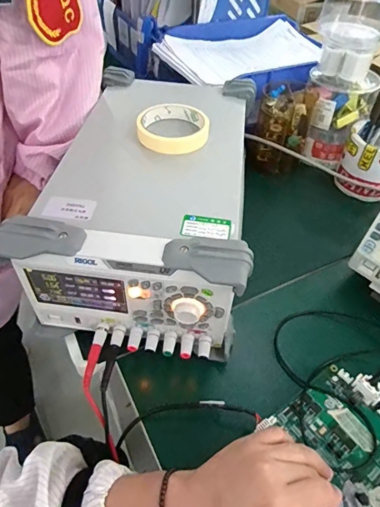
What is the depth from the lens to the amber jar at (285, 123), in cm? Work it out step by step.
Edges: (290, 84), (266, 173)
Real size parallel to the image plane ≈ 16.6 cm
Size in pixels = √((290 − 266)² + (173 − 84)²) = 92 px
Focal length ≈ 380 px
Distance from the camera = focal length × real size ÷ size in pixels = 380 × 16.6 ÷ 92 = 68.6 cm
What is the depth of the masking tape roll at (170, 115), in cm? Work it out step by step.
Edges: (136, 129), (209, 129)
Real size parallel to the image plane ≈ 9.6 cm
Size in pixels = 209 − 136 = 73 px
Distance from the camera = focal length × real size ÷ size in pixels = 380 × 9.6 ÷ 73 = 50.0 cm
